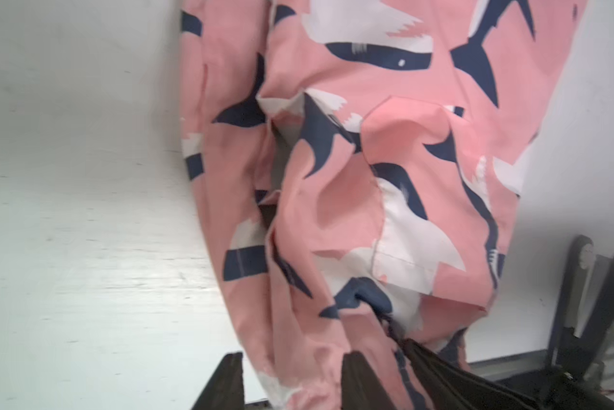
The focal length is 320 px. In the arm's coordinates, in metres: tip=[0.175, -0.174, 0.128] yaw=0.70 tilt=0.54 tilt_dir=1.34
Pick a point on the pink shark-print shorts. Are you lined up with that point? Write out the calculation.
Pink shark-print shorts: at (379, 22)
Spot straight below the gripper: (228, 264)
Offset right in the image: about 0.110 m
Offset up in the image: about 0.131 m
Image right, in the arm's axes = (cos(yaw), sin(yaw)) = (cos(0.70), sin(0.70)) = (0.765, 0.644)
Image up, in the arm's axes = (-sin(yaw), cos(yaw)) = (-0.644, 0.765)
Move = offset right * image right + offset up * image up = 0.110 * (0.765, 0.644) + 0.131 * (-0.644, 0.765) = (0.000, 0.171) m
Goal = tip + move = (0.175, -0.174) + (0.000, 0.171) = (0.175, -0.003) m
Distance to move = sqrt(0.000^2 + 0.171^2) = 0.171 m
Lined up (within 0.02 m)? 0.171 >= 0.02, so no
